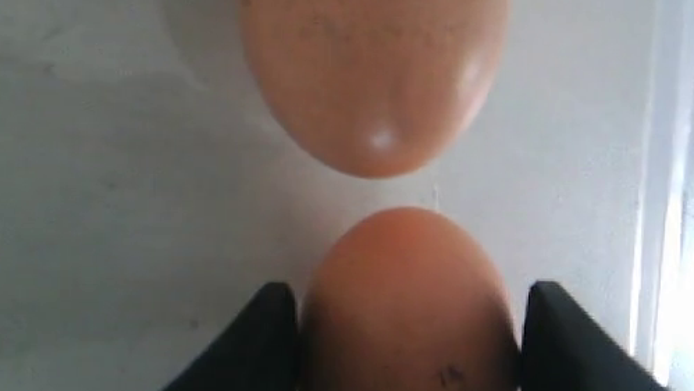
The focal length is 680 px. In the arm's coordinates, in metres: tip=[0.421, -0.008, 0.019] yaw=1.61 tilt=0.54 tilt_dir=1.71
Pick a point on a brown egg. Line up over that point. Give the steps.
Brown egg: pixel (405, 366)
Spot straight below the gripper: (410, 332)
Offset right in the picture ≈ -0.010 m
Offset up in the picture ≈ 0.005 m (measured parallel to the ground, though from here the point appears below the landing spot)
Picture right, in the arm's axes = (cos(yaw), sin(yaw)) = (cos(1.61), sin(1.61)) = (-0.039, 0.999)
Picture up, in the arm's axes = (-sin(yaw), cos(yaw)) = (-0.999, -0.039)
Move = offset right × picture right + offset up × picture up = -0.010 × (-0.039, 0.999) + 0.005 × (-0.999, -0.039) = (-0.005, -0.010) m
New position = tip + move = (0.421, -0.008) + (-0.005, -0.010) = (0.416, -0.018) m
Length of the move = √((-0.005)² + (-0.010)²) = 0.011 m
Lined up before moving (within 0.02 m)? 0.011 < 0.02, so yes
